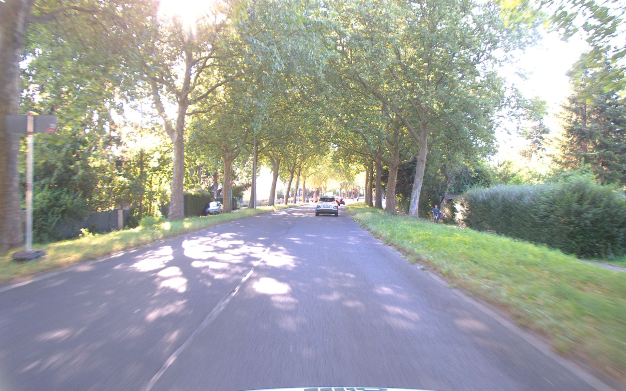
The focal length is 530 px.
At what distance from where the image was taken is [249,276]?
9.92 m

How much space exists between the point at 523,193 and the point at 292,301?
23305 mm

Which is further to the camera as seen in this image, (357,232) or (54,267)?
(357,232)

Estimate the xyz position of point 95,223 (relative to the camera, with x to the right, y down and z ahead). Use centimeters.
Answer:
(-1320, 176, 3119)

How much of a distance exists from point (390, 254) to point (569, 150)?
166 feet

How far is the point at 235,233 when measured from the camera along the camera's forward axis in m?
21.5

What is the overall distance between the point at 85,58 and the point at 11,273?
10.6m

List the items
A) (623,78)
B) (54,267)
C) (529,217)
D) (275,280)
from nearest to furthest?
(275,280)
(54,267)
(623,78)
(529,217)

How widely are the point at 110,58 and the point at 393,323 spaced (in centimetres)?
1341

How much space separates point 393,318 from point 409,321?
0.76ft

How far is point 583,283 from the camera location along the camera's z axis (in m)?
8.13

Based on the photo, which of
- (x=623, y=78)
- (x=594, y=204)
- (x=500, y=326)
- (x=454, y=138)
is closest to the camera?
(x=500, y=326)

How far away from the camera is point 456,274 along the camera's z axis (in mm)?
9903

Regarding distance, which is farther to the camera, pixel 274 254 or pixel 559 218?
pixel 559 218

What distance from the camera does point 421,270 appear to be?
11.1m

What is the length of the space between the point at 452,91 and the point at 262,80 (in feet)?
50.7

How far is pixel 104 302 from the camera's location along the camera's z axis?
742 centimetres

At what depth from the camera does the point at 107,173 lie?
29.7 m

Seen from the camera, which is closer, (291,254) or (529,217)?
(291,254)

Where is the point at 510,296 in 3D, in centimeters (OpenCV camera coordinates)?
(271, 141, 742)

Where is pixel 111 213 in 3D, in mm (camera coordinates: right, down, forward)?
(-13597, 1348, 34595)

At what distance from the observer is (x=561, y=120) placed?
5736cm

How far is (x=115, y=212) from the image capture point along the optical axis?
35.3m
